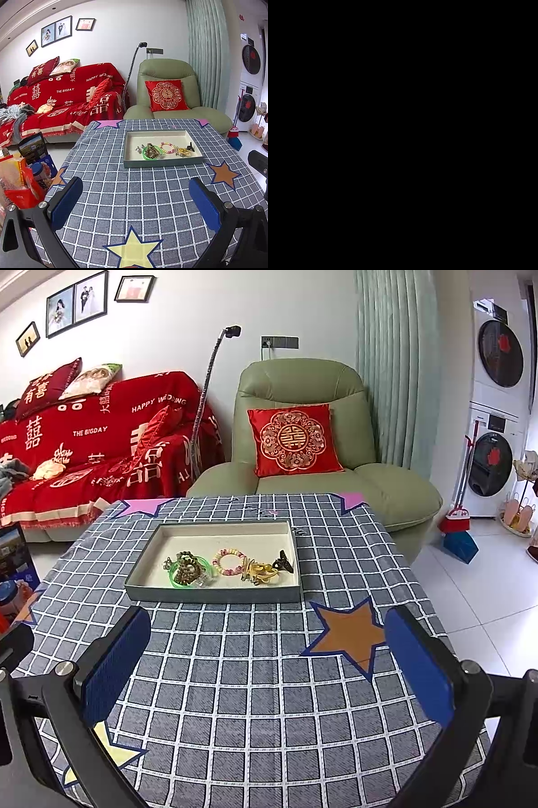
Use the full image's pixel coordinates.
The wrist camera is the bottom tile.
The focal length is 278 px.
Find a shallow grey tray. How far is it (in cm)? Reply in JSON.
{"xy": [212, 593], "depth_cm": 41.6}
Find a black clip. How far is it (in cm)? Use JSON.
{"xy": [285, 561], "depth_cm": 49.3}
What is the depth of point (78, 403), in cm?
151.2
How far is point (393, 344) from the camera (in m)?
1.074
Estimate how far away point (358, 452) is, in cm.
137.1
